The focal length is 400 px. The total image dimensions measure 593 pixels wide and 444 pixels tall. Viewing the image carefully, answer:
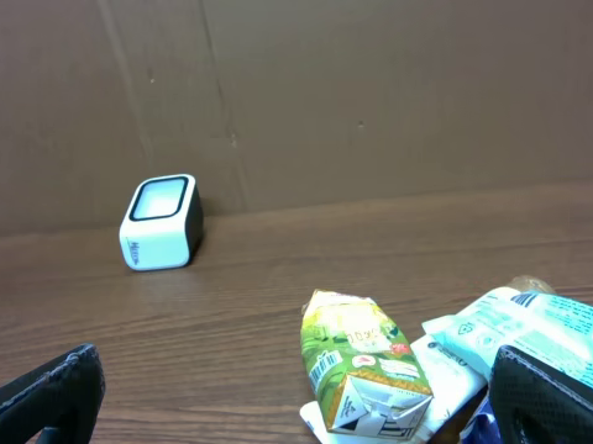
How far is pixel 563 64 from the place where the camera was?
51.8cm

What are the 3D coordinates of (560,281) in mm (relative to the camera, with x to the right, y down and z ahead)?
(256, 58, 387)

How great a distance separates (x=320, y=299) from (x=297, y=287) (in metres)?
0.109

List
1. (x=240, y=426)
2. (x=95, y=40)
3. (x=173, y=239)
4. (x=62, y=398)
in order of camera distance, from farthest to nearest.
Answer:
(x=95, y=40), (x=173, y=239), (x=240, y=426), (x=62, y=398)

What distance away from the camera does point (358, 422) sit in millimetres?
230

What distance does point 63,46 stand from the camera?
579 millimetres

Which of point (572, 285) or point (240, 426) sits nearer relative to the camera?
point (240, 426)

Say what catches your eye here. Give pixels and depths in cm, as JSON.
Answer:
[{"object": "green carton", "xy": [362, 363], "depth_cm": 24.2}, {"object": "brown cardboard wall", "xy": [398, 100], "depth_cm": 56.1}]

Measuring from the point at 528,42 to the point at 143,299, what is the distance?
0.577 metres

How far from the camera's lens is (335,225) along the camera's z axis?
0.569 metres

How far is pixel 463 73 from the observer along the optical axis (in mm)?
535

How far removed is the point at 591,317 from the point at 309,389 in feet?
0.650

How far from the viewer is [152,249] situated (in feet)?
1.695

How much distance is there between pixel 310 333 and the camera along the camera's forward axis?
0.311 meters

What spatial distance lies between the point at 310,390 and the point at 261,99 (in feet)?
1.356

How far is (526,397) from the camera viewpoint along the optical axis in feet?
0.265

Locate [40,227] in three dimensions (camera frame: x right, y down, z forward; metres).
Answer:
(-0.471, 0.010, 0.729)

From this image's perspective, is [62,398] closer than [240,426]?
Yes
